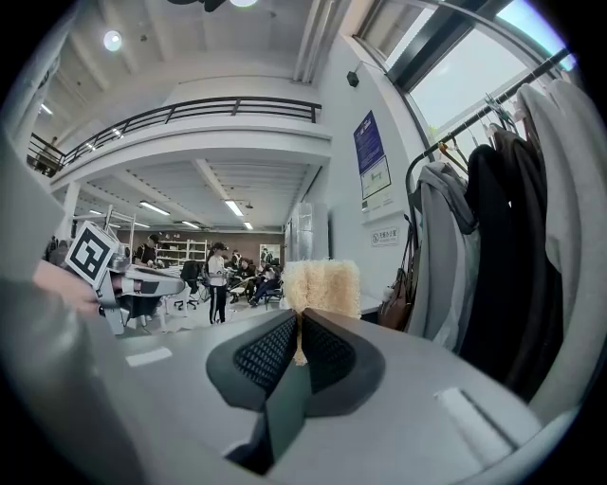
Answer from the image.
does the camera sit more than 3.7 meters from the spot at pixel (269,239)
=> yes
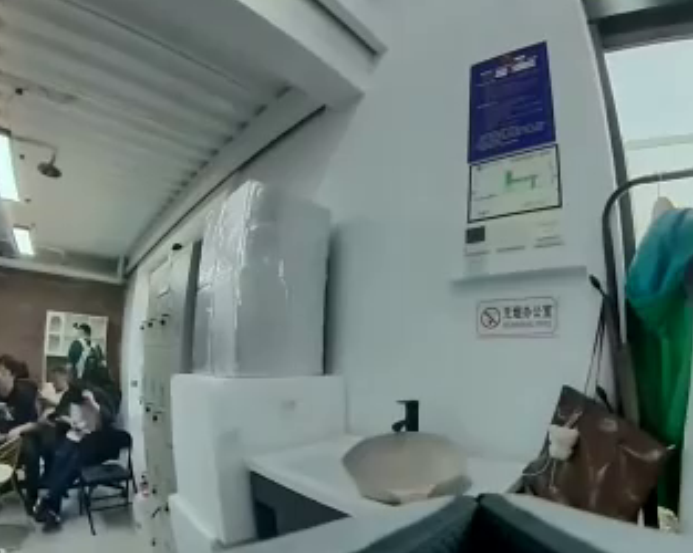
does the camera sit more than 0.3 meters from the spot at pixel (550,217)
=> yes
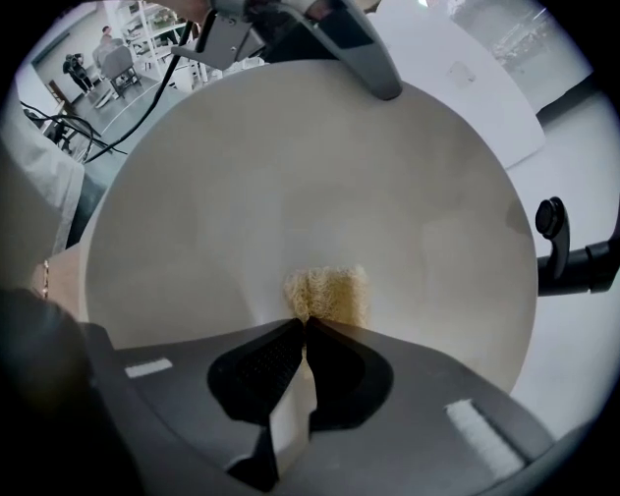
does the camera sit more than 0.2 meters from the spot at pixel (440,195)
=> no
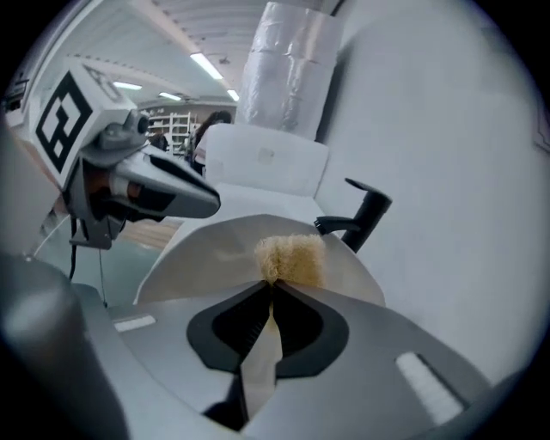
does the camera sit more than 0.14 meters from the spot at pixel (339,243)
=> yes
